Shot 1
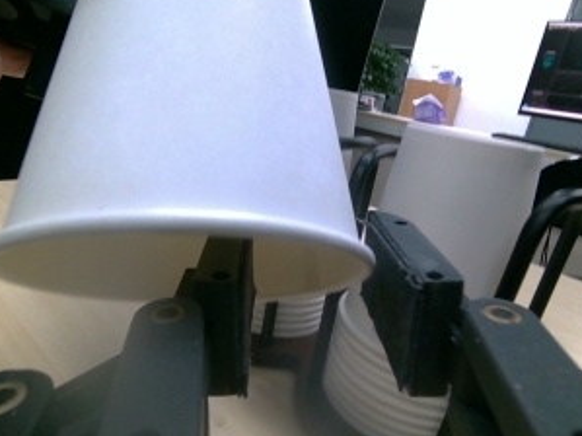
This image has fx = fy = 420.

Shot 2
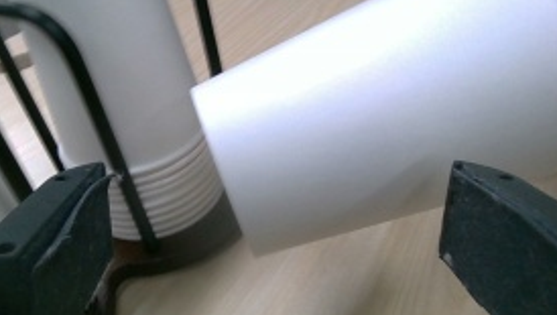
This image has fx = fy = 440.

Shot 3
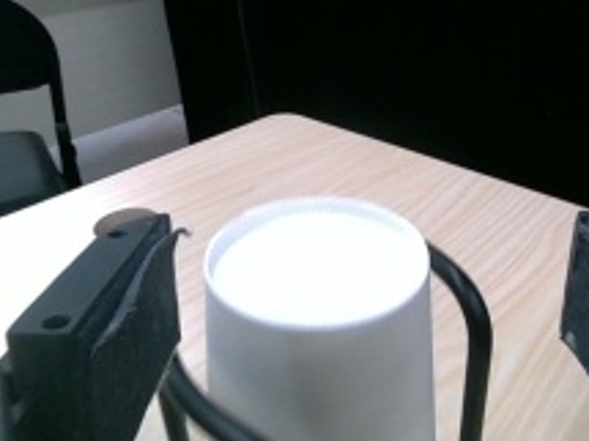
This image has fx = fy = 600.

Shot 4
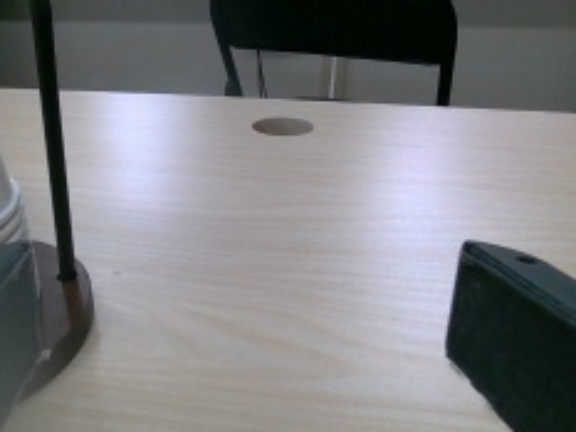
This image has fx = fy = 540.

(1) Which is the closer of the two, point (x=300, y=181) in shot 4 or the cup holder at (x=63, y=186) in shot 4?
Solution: cup holder at (x=63, y=186) in shot 4
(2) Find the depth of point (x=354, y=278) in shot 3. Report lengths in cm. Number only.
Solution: 13.8
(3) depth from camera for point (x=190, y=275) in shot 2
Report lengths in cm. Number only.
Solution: 20.6
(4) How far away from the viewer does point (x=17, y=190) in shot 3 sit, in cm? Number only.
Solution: 102.1
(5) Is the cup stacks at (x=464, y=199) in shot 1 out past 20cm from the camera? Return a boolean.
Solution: False
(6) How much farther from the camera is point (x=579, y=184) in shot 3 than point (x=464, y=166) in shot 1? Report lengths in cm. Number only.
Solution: 94.4
